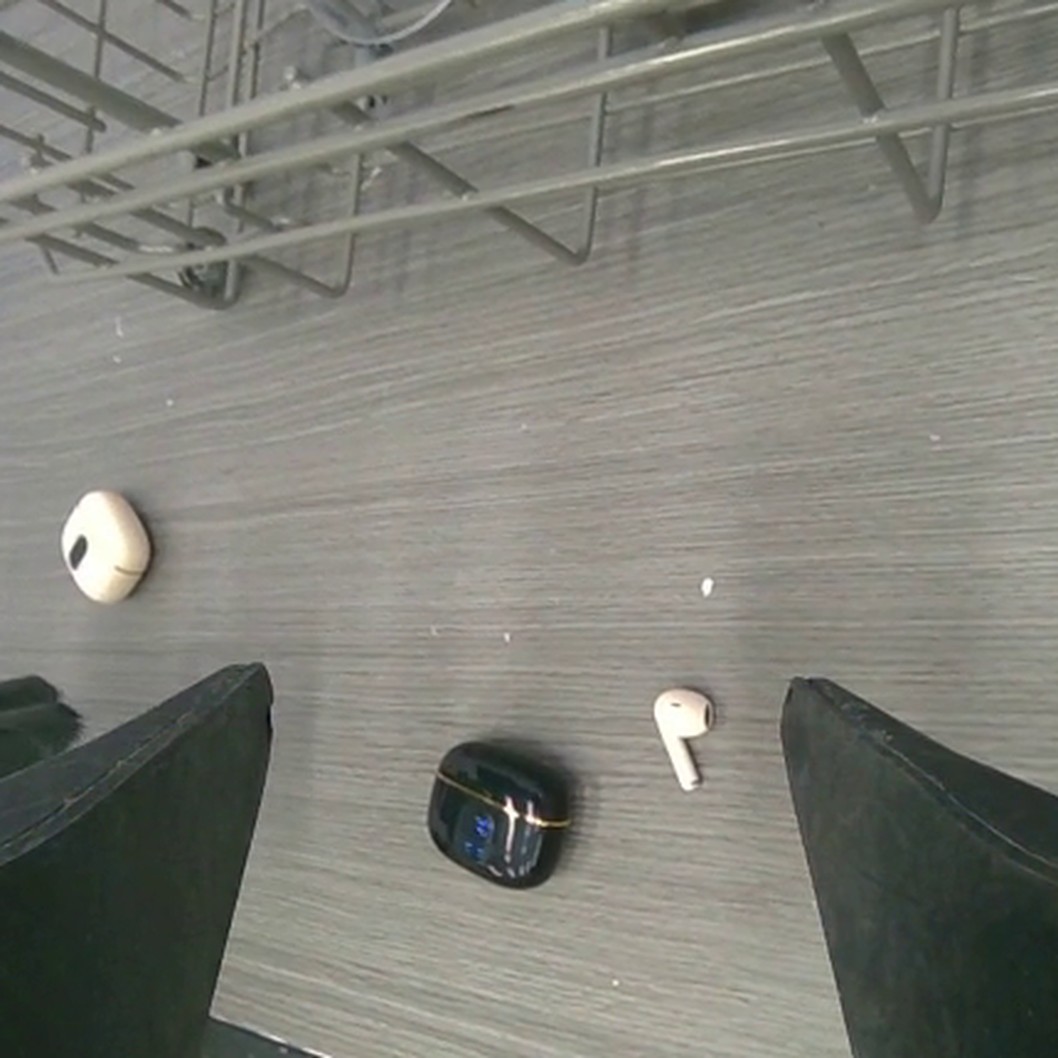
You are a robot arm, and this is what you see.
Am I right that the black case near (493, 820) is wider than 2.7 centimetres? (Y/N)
Y
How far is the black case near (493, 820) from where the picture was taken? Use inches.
12.8 inches, roughly.
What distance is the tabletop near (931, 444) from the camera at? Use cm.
Somewhere near 27.9 centimetres.
